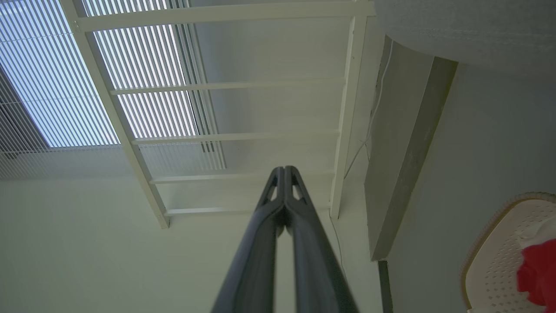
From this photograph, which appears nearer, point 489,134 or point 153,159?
point 489,134

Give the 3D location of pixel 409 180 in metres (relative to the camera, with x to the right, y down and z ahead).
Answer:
(0.477, 0.088, 0.752)

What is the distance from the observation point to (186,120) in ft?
2.923

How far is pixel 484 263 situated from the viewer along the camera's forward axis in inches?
14.45

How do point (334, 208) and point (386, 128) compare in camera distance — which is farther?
point (334, 208)

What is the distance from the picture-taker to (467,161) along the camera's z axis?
1.761ft

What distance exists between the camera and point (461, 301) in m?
0.556

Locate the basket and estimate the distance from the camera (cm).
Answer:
(495,260), 36.2 cm

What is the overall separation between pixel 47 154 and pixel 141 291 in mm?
1011

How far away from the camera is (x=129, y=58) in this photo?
750mm

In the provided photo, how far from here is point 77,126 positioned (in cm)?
112.2

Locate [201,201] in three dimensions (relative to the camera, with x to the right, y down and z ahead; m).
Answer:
(-0.392, 0.239, 1.103)

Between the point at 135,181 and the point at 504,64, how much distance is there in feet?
4.728

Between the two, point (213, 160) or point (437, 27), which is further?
point (213, 160)

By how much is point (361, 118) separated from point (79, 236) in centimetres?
159.3

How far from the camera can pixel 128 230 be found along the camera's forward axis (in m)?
1.093

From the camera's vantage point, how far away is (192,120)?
89.6 cm

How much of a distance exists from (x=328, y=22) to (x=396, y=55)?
29.5 centimetres
